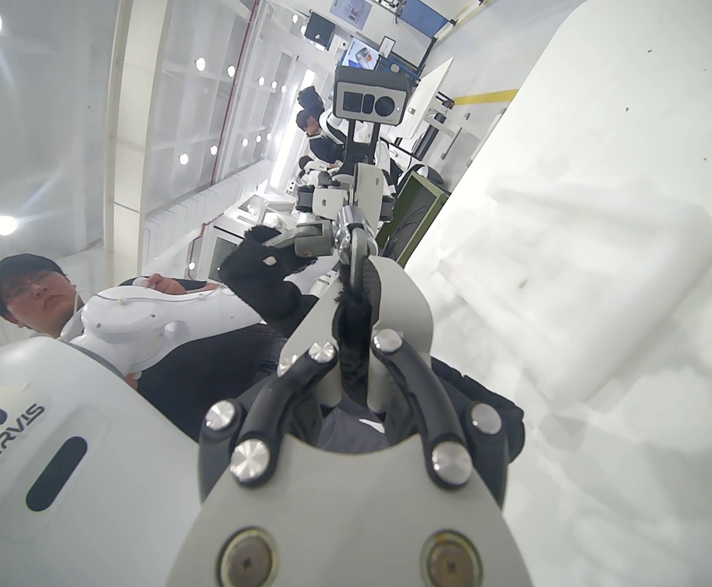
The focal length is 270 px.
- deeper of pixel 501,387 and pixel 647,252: pixel 501,387
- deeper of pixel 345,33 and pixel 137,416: pixel 345,33
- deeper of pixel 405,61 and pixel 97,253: pixel 405,61
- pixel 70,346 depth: 12.2 inches
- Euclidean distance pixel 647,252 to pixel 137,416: 20.1 inches
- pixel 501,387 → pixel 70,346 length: 20.4 inches
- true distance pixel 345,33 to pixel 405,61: 51.2 inches
